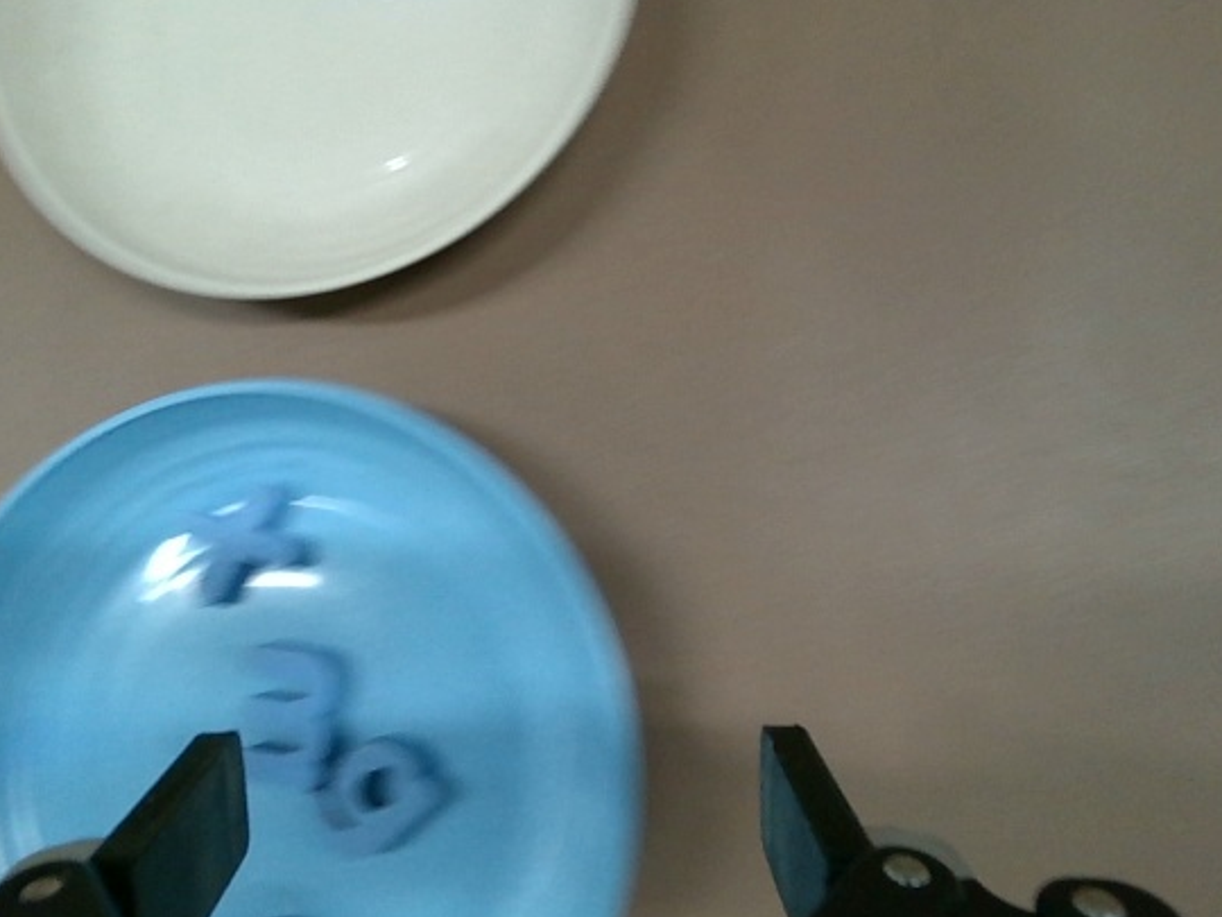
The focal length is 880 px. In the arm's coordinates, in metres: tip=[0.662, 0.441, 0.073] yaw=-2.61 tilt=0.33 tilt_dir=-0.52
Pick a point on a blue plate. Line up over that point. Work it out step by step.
Blue plate: at (293, 564)
Where the gripper would land: (557, 696)
Gap right in the picture ≈ -0.073 m
Gap up in the picture ≈ 0.035 m
Picture right, in the arm's axes = (cos(yaw), sin(yaw)) = (cos(-2.61), sin(-2.61)) = (-0.862, -0.507)
Picture up, in the arm's axes = (-sin(yaw), cos(yaw)) = (0.507, -0.862)
Move = gap right × picture right + gap up × picture up = -0.073 × (-0.862, -0.507) + 0.035 × (0.507, -0.862) = (0.081, 0.007) m
New position = tip + move = (0.662, 0.441) + (0.081, 0.007) = (0.743, 0.448) m
Distance to move = √(0.081² + 0.007²) = 0.081 m
Lined up before moving (within 0.02 m)? 0.081 ≥ 0.02, so no
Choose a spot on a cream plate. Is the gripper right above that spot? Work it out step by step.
Cream plate: at (272, 84)
Where the gripper would land: (557, 696)
Gap right in the picture ≈ -0.088 m
Gap up in the picture ≈ 0.180 m
Picture right, in the arm's axes = (cos(yaw), sin(yaw)) = (cos(-2.61), sin(-2.61)) = (-0.862, -0.507)
Picture up, in the arm's axes = (-sin(yaw), cos(yaw)) = (0.507, -0.862)
Move = gap right × picture right + gap up × picture up = -0.088 × (-0.862, -0.507) + 0.180 × (0.507, -0.862) = (0.167, -0.111) m
New position = tip + move = (0.662, 0.441) + (0.167, -0.111) = (0.829, 0.330) m
Distance to move = √(0.167² + (-0.111)²) = 0.201 m
Lined up (within 0.02 m)? 0.201 ≥ 0.02, so no
